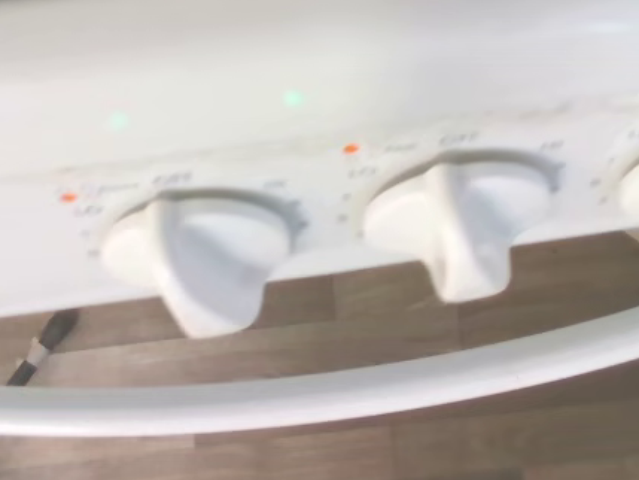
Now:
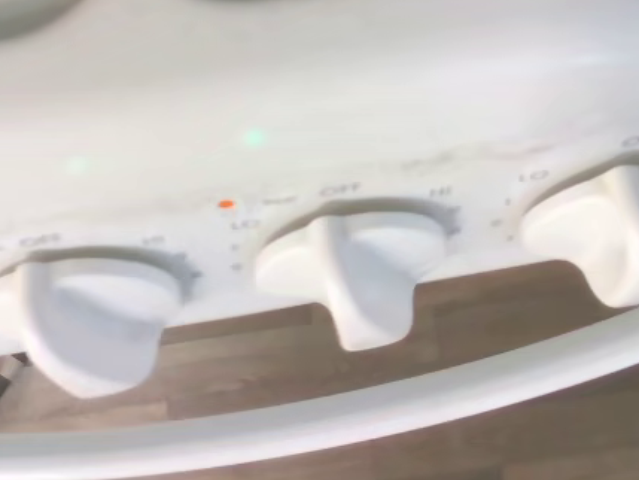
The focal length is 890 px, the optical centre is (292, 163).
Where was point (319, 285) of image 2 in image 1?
[425, 237]
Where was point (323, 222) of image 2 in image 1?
[442, 169]
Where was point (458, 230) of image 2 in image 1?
[559, 188]
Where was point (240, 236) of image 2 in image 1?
[354, 184]
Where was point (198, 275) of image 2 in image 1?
[306, 224]
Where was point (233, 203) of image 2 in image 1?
[357, 148]
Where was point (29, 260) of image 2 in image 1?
[159, 198]
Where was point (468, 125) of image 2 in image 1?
[596, 74]
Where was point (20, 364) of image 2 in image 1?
[45, 351]
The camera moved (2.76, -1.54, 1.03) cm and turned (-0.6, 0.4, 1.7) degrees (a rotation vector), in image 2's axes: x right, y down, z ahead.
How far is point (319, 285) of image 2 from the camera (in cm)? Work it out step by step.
In image 1: (425, 237)
Lens distortion: small
Corrected for the turn = (425, 237) rotated by (0.6, -0.4, -1.7) degrees = (421, 224)
Parallax in x = 421 - 319 = 102 px
Pixels from centre = 421 - 292 = 129 px
Depth = (focal length * move right - pixels from centre * move ahead) / parallax = (890 * 2.76 - 129 * 1.03) / 102 = (2456.4 - 132.87) / 102 = 2323.53 / 102 = 22.8 cm
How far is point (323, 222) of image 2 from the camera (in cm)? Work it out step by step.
In image 1: (442, 169)
Lens distortion: small
Corrected for the turn = (442, 169) rotated by (0.6, -0.4, -1.7) degrees = (436, 155)
Parallax in x = 436 - 323 = 113 px
Pixels from centre = 436 - 292 = 144 px
Depth = (focal length * move right - pixels from centre * move ahead) / parallax = (890 * 2.76 - 144 * 1.03) / 113 = (2456.4 - 148.32) / 113 = 2308.08 / 113 = 20.4 cm
